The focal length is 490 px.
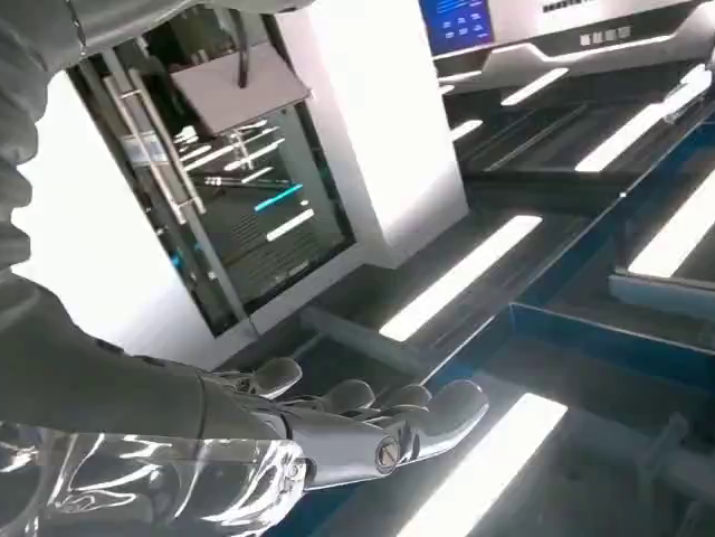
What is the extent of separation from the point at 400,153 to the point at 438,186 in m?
0.434

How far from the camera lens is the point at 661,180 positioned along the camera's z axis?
2977mm

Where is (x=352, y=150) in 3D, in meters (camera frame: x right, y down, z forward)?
(-0.033, -0.781, 3.210)

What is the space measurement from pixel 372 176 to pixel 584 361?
178.5 centimetres

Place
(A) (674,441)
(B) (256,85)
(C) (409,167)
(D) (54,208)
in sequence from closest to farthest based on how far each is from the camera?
(B) (256,85) < (A) (674,441) < (D) (54,208) < (C) (409,167)

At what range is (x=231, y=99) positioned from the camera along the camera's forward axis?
1.277 m

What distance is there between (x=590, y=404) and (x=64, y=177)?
279.3cm

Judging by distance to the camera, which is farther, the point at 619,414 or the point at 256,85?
the point at 619,414

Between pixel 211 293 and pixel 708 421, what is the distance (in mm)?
2676

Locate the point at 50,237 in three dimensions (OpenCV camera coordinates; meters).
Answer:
(-1.596, -0.160, 2.495)

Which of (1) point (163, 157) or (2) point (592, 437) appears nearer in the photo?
(2) point (592, 437)

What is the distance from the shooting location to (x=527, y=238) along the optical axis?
9.609 feet

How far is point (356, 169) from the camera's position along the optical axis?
128.71 inches

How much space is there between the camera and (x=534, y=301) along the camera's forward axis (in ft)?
7.820

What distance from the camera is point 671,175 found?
3053 millimetres

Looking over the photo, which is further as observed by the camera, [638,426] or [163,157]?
[163,157]

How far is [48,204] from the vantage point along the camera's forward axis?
2.484 metres

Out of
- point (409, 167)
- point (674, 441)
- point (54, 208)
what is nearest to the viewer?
point (674, 441)

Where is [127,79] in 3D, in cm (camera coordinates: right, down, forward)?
(-121.3, -99.6, 254.3)

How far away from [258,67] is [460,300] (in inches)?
68.79

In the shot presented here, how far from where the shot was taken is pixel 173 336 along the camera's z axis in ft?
9.610

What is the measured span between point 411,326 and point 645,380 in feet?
3.576

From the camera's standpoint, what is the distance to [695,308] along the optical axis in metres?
2.072
